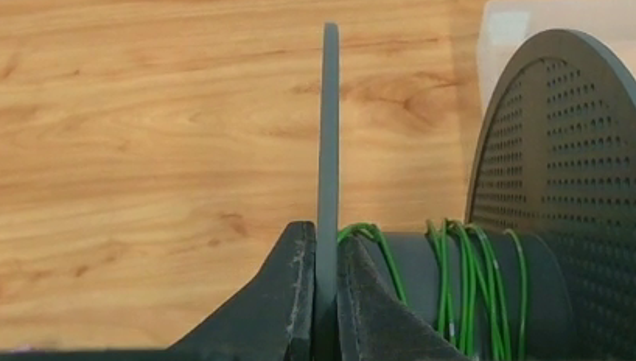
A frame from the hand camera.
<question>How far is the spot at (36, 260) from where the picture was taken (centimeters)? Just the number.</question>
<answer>48.8</answer>
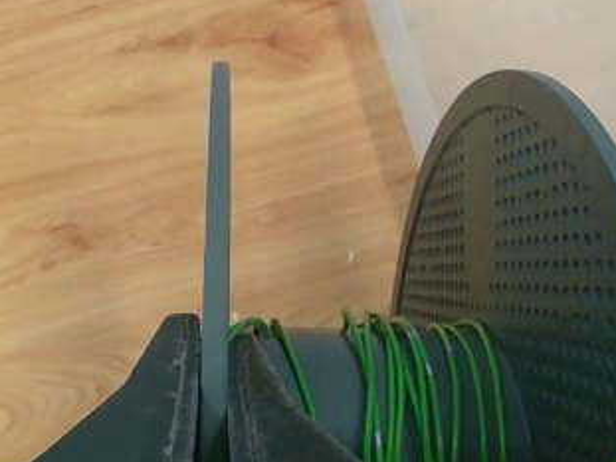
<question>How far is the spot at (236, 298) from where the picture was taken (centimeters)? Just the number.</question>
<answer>42.3</answer>
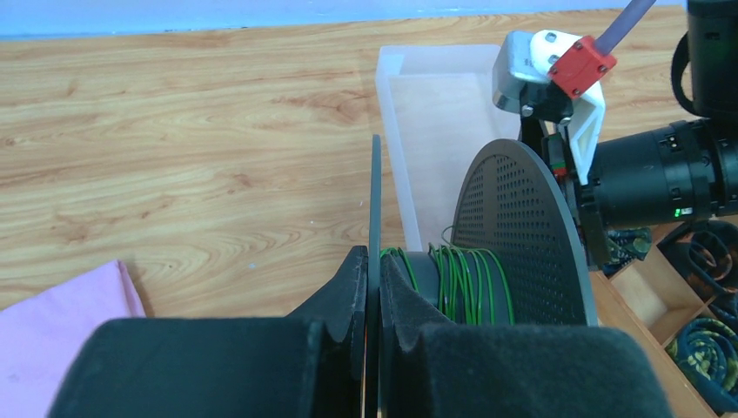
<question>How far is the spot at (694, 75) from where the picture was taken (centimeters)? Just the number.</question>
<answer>18.0</answer>
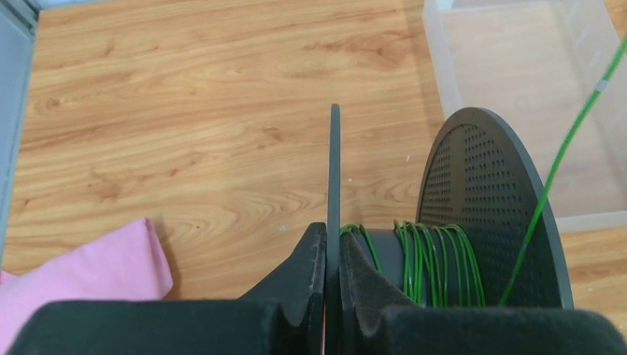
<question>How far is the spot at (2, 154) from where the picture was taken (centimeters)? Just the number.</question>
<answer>49.1</answer>
